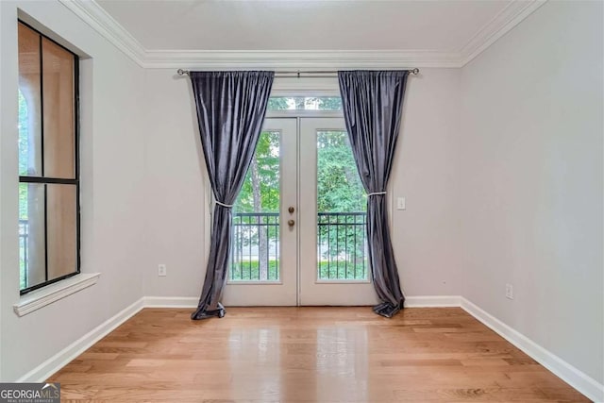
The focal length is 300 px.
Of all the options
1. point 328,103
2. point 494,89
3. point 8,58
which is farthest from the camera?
point 328,103

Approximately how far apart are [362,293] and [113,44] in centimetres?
328

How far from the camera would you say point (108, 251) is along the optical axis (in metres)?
2.51

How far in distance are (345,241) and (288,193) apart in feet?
2.60

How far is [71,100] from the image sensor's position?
229cm

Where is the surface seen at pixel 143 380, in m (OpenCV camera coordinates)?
(-1.00, 1.14, 1.87)

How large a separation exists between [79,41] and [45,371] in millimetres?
2289

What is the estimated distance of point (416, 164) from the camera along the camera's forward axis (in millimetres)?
3049

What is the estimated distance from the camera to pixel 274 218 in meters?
3.12

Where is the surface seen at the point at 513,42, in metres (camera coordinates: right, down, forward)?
(1.66, -1.24, 2.32)

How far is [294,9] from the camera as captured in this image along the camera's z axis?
2271 millimetres

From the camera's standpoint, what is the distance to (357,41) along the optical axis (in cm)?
273

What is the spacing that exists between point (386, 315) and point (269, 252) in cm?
131

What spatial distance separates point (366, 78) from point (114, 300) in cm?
312

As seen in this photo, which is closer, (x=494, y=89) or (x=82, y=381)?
(x=82, y=381)

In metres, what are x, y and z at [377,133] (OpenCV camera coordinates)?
(0.76, -0.68, 2.94)

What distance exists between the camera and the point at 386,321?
2.74 meters

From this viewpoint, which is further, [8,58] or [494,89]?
[494,89]

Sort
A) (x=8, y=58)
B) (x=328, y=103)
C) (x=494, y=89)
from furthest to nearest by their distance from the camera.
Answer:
(x=328, y=103) → (x=494, y=89) → (x=8, y=58)

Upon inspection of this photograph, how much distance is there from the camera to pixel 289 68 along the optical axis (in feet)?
9.79

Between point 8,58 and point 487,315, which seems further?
point 487,315

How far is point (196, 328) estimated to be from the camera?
2.60 metres

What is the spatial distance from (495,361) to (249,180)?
2.54m
